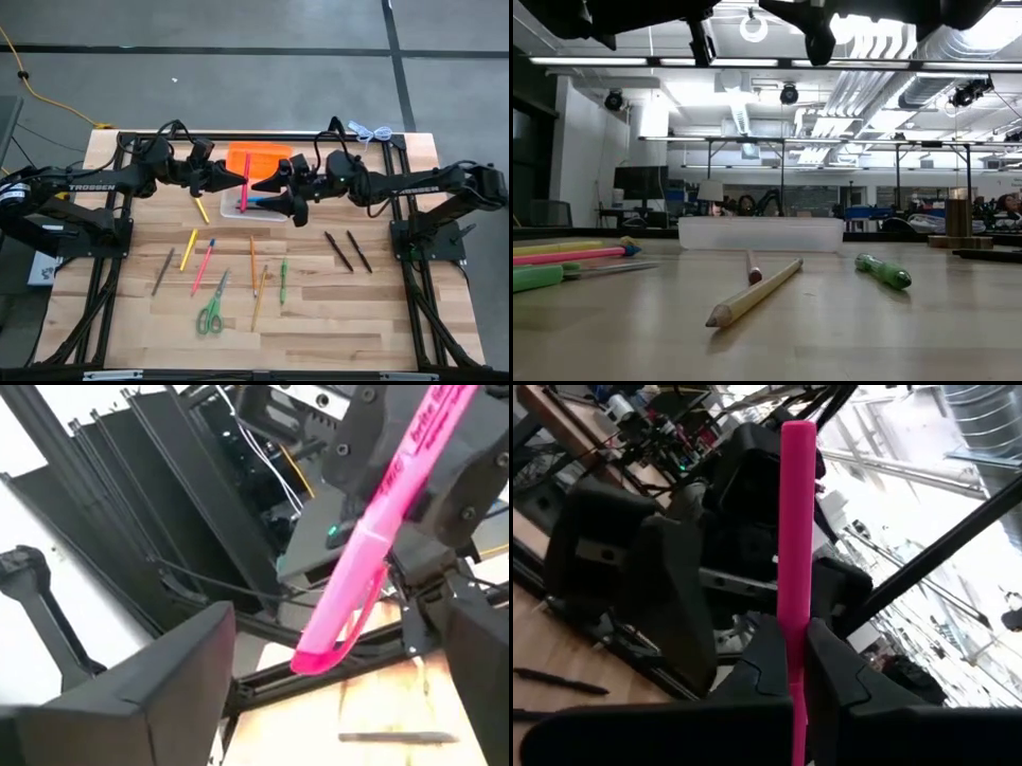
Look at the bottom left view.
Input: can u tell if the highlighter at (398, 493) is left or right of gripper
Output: right
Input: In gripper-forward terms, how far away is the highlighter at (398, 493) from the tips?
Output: ~1.1 cm
